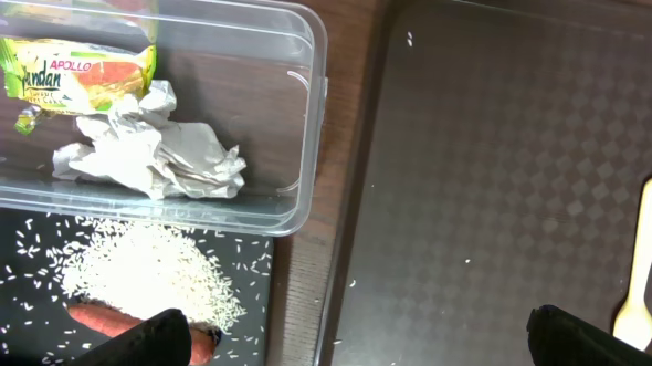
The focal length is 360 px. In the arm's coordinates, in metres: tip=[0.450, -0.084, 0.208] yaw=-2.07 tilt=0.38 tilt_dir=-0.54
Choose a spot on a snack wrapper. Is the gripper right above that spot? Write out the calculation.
Snack wrapper: at (70, 76)
Going straight down, the gripper lands at: (351, 220)
Error right in the picture: about -0.221 m
Error up in the picture: about 0.114 m
Picture right, in the arm's axes = (cos(yaw), sin(yaw)) = (cos(-2.07), sin(-2.07)) = (-0.479, -0.878)
Picture up, in the arm's axes = (-sin(yaw), cos(yaw)) = (0.878, -0.479)
Move = error right * picture right + error up * picture up = -0.221 * (-0.479, -0.878) + 0.114 * (0.878, -0.479) = (0.206, 0.139) m
New position = tip + move = (0.450, -0.084) + (0.206, 0.139) = (0.656, 0.055) m
Distance to move = sqrt(0.206^2 + 0.139^2) = 0.249 m
Lined up (within 0.02 m)? 0.249 >= 0.02, so no
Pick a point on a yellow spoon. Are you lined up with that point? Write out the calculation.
Yellow spoon: at (632, 324)
Going straight down, the gripper lands at: (351, 220)
Error right in the picture: about 0.243 m
Error up in the picture: about -0.088 m
Picture right, in the arm's axes = (cos(yaw), sin(yaw)) = (cos(-2.07), sin(-2.07)) = (-0.479, -0.878)
Picture up, in the arm's axes = (-sin(yaw), cos(yaw)) = (0.878, -0.479)
Move = error right * picture right + error up * picture up = 0.243 * (-0.479, -0.878) + (-0.088) * (0.878, -0.479) = (-0.194, -0.171) m
New position = tip + move = (0.450, -0.084) + (-0.194, -0.171) = (0.256, -0.255) m
Distance to move = sqrt((-0.194)^2 + (-0.171)^2) = 0.259 m
Lined up (within 0.02 m)? 0.259 >= 0.02, so no
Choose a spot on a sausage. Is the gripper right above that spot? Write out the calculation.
Sausage: at (96, 316)
Going straight down, the gripper lands at: (351, 220)
Error right in the picture: about -0.222 m
Error up in the picture: about -0.086 m
Picture right, in the arm's axes = (cos(yaw), sin(yaw)) = (cos(-2.07), sin(-2.07)) = (-0.479, -0.878)
Picture up, in the arm's axes = (-sin(yaw), cos(yaw)) = (0.878, -0.479)
Move = error right * picture right + error up * picture up = -0.222 * (-0.479, -0.878) + (-0.086) * (0.878, -0.479) = (0.031, 0.236) m
New position = tip + move = (0.450, -0.084) + (0.031, 0.236) = (0.481, 0.152) m
Distance to move = sqrt(0.031^2 + 0.236^2) = 0.238 m
Lined up (within 0.02 m)? 0.238 >= 0.02, so no
